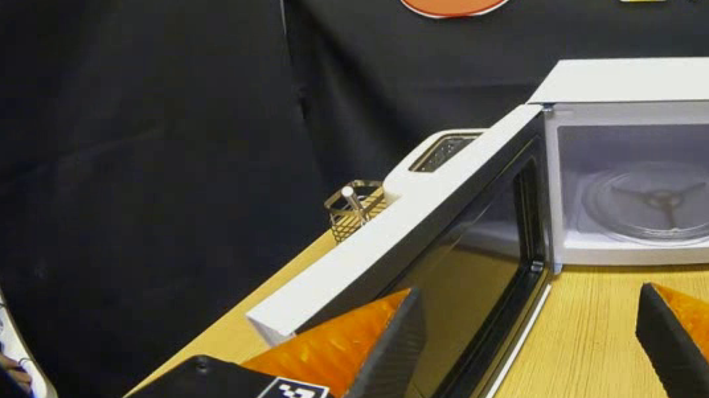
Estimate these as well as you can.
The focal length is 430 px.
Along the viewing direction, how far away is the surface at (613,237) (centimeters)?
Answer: 42.7
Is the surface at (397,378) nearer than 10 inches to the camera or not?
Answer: yep
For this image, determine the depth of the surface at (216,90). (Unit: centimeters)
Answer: 80.7
